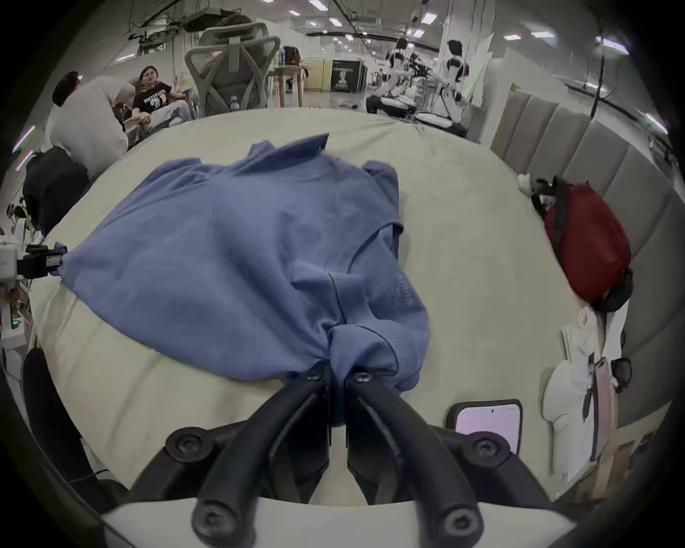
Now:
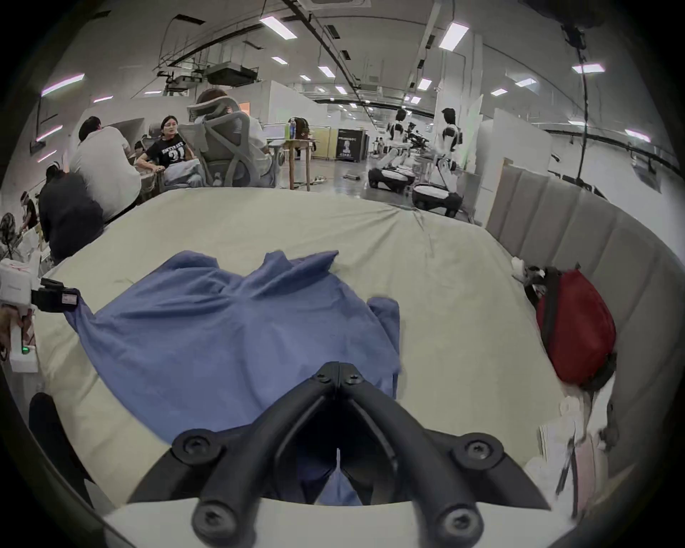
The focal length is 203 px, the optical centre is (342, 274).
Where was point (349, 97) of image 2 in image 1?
[344, 29]
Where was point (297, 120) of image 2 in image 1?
[286, 48]
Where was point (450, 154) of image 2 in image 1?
[455, 84]
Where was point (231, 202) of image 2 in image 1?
[218, 124]
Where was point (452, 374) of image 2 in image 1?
[462, 249]
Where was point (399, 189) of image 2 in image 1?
[399, 116]
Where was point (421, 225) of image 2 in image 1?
[422, 133]
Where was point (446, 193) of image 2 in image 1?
[450, 122]
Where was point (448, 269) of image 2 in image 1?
[451, 166]
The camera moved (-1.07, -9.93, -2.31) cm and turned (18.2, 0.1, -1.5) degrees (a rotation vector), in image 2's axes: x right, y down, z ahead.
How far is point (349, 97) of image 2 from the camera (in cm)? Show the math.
Match in image 1: (344, 29)
Lens distortion: too large to triangulate
Estimated depth ≈ 511.5 cm
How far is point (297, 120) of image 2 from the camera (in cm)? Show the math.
Match in image 1: (286, 48)
Lens distortion: too large to triangulate
Estimated depth ≈ 158.0 cm
